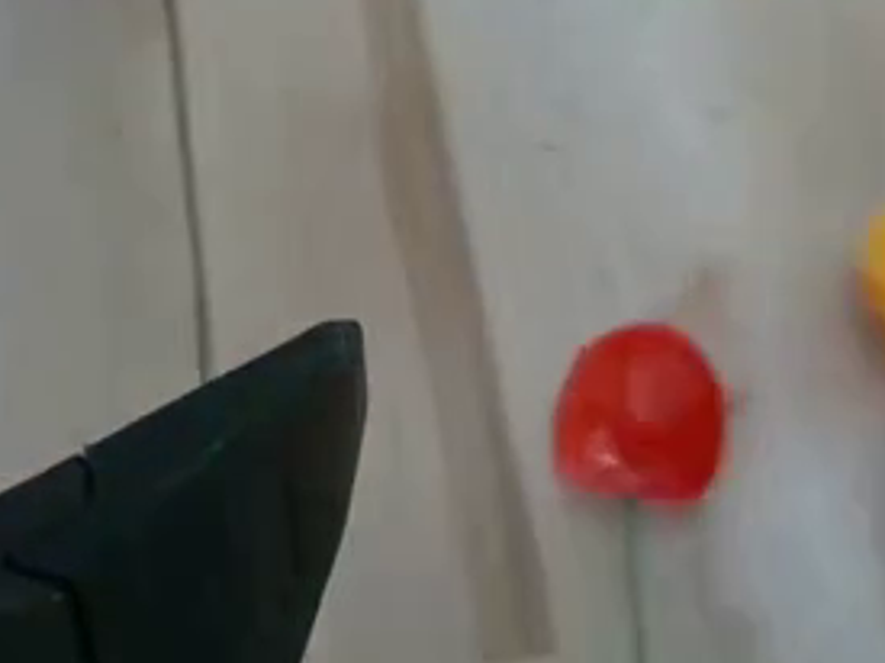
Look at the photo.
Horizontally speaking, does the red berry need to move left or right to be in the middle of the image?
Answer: left
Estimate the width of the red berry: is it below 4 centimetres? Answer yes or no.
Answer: Yes.
